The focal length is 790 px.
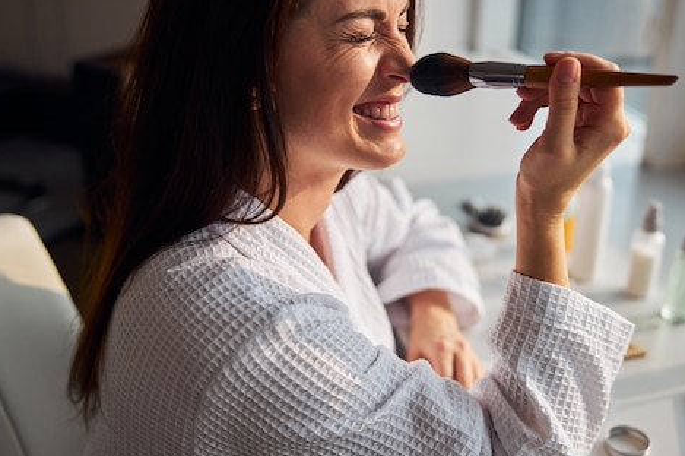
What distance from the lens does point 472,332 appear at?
99 cm

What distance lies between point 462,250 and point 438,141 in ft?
1.85

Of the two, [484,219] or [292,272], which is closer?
[292,272]

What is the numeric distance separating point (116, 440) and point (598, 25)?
1662mm

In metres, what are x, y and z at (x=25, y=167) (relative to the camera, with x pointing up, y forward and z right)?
(0.19, 2.53, -0.99)

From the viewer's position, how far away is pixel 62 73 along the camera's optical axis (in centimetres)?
293

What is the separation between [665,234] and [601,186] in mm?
248

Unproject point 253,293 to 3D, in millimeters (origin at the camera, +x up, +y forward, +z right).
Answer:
(-53, 650, -73)

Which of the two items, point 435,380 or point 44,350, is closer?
point 435,380

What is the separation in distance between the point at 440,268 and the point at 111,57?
165cm

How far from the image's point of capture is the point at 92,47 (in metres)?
2.80

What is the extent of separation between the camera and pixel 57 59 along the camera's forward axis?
2.90 m

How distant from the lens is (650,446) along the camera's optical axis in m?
0.76

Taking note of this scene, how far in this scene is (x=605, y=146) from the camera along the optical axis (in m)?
0.71

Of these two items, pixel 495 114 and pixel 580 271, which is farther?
pixel 495 114

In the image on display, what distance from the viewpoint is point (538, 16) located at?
2144 millimetres

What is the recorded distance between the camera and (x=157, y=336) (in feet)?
2.16

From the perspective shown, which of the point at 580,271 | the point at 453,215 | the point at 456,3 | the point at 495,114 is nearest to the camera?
the point at 580,271

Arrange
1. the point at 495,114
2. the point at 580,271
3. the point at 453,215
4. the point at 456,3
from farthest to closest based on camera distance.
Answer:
the point at 456,3 → the point at 495,114 → the point at 453,215 → the point at 580,271

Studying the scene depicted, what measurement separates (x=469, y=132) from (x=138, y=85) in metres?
1.00

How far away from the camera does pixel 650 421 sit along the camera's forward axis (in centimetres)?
79

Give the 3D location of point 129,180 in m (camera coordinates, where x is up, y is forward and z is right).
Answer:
(0.05, 0.77, -0.20)

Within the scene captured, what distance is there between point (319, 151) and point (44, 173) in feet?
6.44
